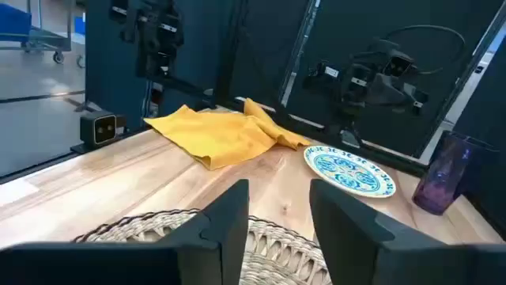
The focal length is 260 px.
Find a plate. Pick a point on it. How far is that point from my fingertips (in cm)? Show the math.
Where the fingertips would meet: pixel (279, 188), depth ≈ 10.9 cm
Plate: pixel (346, 170), depth ≈ 58.5 cm
Ahead = object depth − fingertip depth = 58.5 − 10.9 = 47.6 cm
Right of the fingertips ≈ 20.1 cm
Down from the fingertips ≈ 4.2 cm
Distance = √(ahead² + right² + down²) = √(47.6² + 20.1² + 4.2²) = 51.8 cm
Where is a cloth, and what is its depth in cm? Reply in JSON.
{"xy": [225, 138], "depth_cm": 55.6}
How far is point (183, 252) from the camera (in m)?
0.03
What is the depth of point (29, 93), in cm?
211.2
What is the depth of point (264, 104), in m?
0.83
